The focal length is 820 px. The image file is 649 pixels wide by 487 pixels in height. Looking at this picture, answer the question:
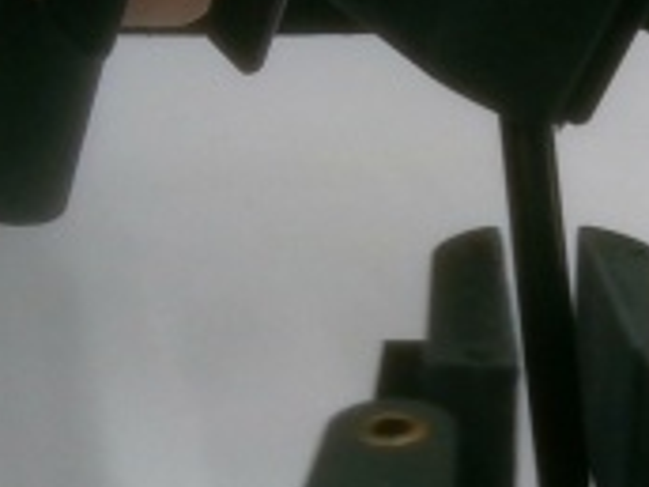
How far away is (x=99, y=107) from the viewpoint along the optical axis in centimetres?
41.9

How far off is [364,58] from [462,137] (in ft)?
0.356

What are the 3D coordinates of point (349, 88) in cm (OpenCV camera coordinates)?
(1.5, -8.5, 45.8)

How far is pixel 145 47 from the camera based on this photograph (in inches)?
19.13

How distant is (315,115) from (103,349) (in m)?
0.192

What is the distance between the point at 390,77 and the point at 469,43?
1.325ft

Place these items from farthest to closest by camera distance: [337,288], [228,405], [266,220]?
[266,220], [337,288], [228,405]

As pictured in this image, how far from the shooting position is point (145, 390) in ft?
0.861

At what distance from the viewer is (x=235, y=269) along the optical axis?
1.033 feet

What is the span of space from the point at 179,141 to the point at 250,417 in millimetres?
178

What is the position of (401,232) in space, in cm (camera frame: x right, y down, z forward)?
(3.3, -0.5, 34.3)

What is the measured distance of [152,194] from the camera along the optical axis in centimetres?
35.7

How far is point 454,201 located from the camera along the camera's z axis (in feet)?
1.197

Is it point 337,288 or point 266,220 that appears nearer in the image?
point 337,288

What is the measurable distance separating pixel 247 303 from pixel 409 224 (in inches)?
3.31

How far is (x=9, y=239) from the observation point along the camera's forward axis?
0.325 m

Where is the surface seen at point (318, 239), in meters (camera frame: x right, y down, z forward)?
(-0.001, -0.002, 0.335)

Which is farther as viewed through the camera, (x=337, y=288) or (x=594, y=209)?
(x=594, y=209)

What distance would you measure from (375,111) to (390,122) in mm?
15

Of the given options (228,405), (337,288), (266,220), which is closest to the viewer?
(228,405)

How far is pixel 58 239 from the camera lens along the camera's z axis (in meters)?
0.326

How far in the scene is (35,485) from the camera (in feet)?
0.763
